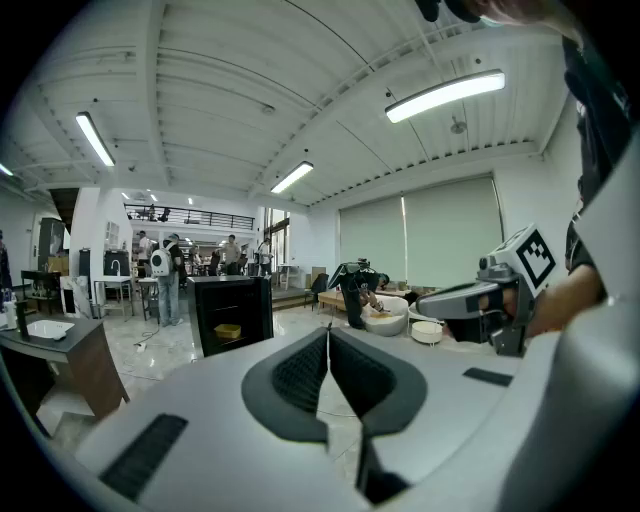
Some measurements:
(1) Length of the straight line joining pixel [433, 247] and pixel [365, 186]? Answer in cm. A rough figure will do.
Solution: 193 cm.
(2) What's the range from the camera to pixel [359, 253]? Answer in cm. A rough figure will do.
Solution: 362 cm.
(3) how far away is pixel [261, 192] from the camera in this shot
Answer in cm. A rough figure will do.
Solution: 366 cm.
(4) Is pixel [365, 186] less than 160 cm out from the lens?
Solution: No.
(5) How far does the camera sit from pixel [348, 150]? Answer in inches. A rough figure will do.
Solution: 84 in.
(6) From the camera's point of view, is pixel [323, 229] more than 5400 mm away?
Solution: No.
